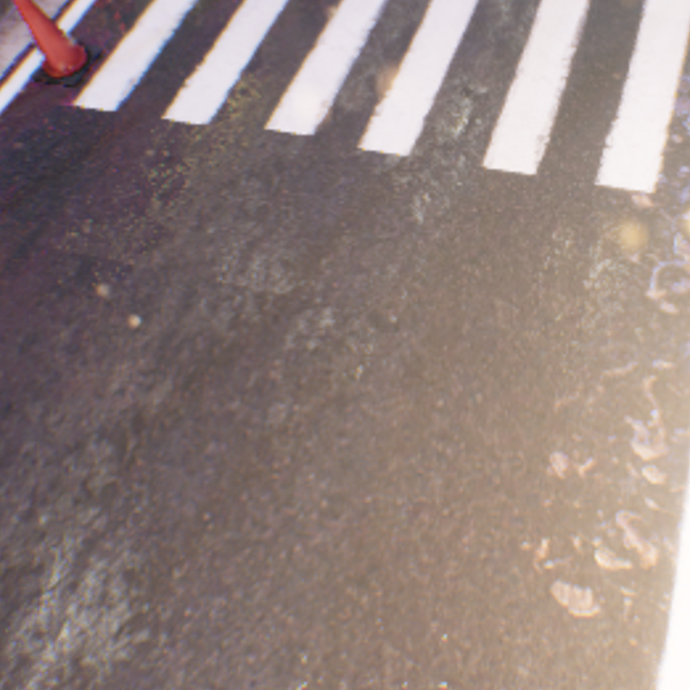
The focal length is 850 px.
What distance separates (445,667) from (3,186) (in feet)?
13.6

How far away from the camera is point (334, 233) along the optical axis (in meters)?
5.15

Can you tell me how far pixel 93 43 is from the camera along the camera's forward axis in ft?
21.5

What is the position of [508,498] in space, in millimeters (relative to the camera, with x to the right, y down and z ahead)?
(796, 704, 4155)

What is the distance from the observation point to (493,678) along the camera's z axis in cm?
386

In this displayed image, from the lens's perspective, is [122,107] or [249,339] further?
[122,107]

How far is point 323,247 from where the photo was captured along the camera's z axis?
202 inches

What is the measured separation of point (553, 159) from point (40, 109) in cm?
367

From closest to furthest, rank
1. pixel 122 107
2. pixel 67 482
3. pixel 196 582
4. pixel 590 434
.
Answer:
1. pixel 590 434
2. pixel 196 582
3. pixel 67 482
4. pixel 122 107

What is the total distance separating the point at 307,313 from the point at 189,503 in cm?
111

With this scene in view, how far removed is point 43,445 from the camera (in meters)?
5.02

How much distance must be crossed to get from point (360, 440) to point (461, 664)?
3.73ft

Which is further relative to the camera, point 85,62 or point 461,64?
point 85,62

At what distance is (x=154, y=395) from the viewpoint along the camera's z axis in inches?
196

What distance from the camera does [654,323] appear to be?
14.1 feet

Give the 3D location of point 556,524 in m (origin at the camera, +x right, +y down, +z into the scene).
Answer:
(1.00, 0.81, 4.04)

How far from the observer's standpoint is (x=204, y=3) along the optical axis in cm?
648

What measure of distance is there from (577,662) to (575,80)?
338 centimetres

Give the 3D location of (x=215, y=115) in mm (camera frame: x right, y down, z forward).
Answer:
(-860, -1583, 5876)

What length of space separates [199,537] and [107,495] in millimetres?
567

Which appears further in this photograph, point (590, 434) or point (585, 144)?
point (585, 144)

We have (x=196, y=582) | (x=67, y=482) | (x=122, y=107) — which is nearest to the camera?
(x=196, y=582)

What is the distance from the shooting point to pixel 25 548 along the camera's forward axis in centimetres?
477
